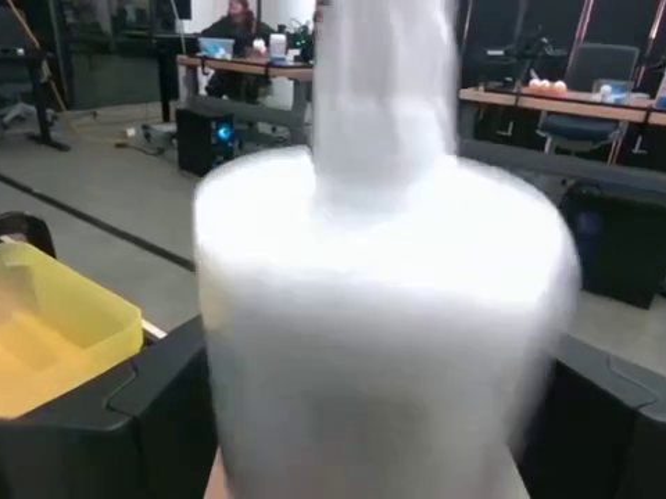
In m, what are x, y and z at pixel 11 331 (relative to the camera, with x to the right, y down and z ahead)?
(-0.267, 0.069, 0.364)

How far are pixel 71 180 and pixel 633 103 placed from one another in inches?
135.05

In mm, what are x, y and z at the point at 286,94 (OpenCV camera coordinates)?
(-336, -1115, 3227)

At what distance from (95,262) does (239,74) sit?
1.932 metres

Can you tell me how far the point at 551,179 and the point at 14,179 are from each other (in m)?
3.505

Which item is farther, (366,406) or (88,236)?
(88,236)

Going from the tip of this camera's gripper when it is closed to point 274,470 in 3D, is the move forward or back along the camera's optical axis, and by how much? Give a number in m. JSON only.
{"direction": "back", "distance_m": 0.040}

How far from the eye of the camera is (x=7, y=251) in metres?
0.374

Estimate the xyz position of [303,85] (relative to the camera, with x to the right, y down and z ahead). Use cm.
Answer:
(-20.2, -110.7, 301.5)

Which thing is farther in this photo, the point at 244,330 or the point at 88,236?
the point at 88,236

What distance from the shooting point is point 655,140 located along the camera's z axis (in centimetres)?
223.9

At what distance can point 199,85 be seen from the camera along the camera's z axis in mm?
3554

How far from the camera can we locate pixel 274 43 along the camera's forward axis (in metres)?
3.035

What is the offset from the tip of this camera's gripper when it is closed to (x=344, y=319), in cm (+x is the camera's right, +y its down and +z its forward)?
(-0.6, -0.9, -5.1)

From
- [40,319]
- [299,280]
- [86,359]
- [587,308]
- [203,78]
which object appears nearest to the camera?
[299,280]

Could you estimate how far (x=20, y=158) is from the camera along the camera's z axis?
349.7 centimetres

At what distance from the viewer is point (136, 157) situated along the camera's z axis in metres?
3.708

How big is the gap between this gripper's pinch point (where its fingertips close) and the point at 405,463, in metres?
0.047

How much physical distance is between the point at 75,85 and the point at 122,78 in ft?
1.473

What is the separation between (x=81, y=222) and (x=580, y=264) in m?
2.663

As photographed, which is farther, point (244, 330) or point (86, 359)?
point (86, 359)

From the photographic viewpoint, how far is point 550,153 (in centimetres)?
263.6

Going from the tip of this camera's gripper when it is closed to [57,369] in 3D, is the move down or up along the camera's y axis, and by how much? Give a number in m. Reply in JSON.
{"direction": "down", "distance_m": 0.051}

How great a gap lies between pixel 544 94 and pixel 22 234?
2.476m

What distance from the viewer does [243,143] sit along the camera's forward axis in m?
3.626

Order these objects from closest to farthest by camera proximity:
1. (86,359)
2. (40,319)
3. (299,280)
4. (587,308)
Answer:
1. (299,280)
2. (86,359)
3. (40,319)
4. (587,308)

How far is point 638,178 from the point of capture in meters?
2.149
